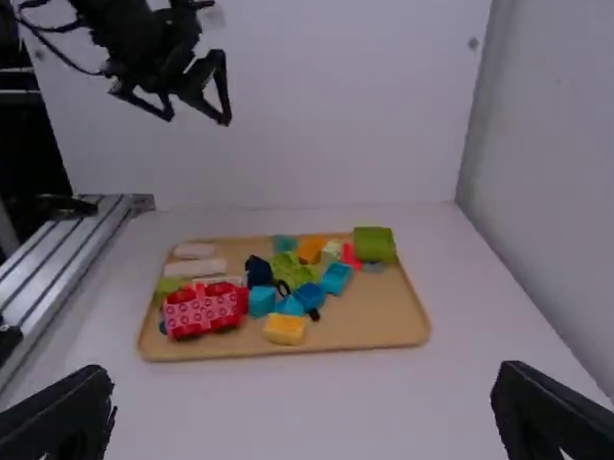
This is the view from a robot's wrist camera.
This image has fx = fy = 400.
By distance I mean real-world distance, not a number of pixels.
The segment joining the spot at pixel [451, 328] and the spot at pixel [523, 213] has a length of 246 mm.
The estimated distance from the spot at pixel [354, 43] to the spot at pixel [537, 19] is 277 mm.
From the viewpoint of this photo, the spot at pixel [451, 328] is 534 mm away.
The vector from the spot at pixel [481, 342] to the spot at pixel [348, 446] has a length of 229 mm.
Checking the spot at pixel [354, 43] against the spot at pixel [107, 36], the farther from the camera turns out to be the spot at pixel [354, 43].
The image puts the spot at pixel [537, 19] at a depth of 600 mm.
The camera is separated from the spot at pixel [481, 342] by 513 mm.
Measured from the camera, the closer of the spot at pixel [348, 446] and the spot at pixel [523, 213] is the spot at pixel [348, 446].
